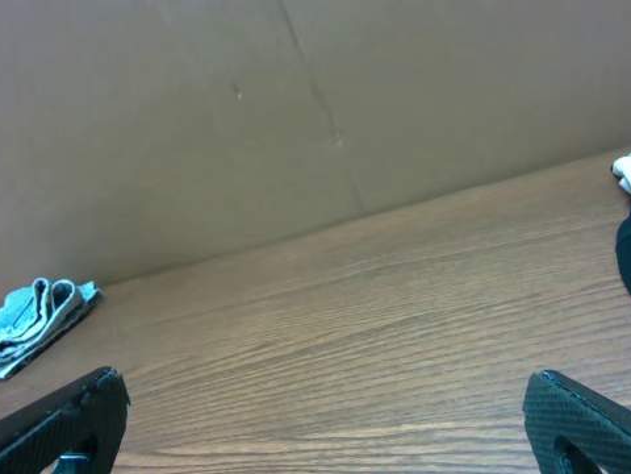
**Question:** Compute the depth of pixel (509,327) in camera coordinates.
Options: 17.8 centimeters | 34.7 centimeters
**Answer:** 34.7 centimeters

**Question:** How far into the scene is pixel (509,452), counting from the camera?
Options: 25.9 centimeters | 6.3 centimeters | 52.4 centimeters | 12.8 centimeters
**Answer:** 25.9 centimeters

**Question:** What's the z-distance of the brown cardboard wall at pixel (304,107) from the camera?
Options: 87.6 centimeters | 57.4 centimeters
**Answer:** 57.4 centimeters

